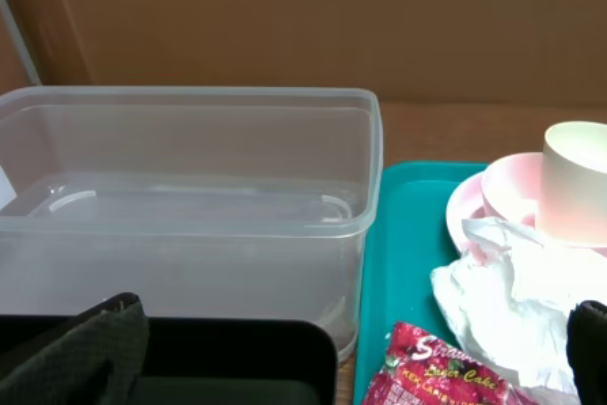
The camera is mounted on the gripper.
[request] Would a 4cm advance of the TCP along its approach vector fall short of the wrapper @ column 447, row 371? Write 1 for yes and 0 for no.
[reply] 1
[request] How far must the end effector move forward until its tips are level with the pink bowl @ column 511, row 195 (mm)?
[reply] Estimated 266mm.
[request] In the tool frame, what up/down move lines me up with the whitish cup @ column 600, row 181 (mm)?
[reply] The gripper should go 62mm down.
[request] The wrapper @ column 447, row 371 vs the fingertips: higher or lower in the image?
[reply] In the image, the wrapper @ column 447, row 371 appears lower than the fingertips.
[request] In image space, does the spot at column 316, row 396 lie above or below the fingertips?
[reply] In the picture, the spot at column 316, row 396 is below the fingertips.
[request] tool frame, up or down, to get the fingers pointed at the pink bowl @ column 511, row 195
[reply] Move down.
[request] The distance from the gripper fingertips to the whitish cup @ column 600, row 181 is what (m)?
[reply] About 0.240m.
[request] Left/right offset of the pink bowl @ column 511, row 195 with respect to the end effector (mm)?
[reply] 133mm right, approximately.
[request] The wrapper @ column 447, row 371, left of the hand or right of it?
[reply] The wrapper @ column 447, row 371? right.
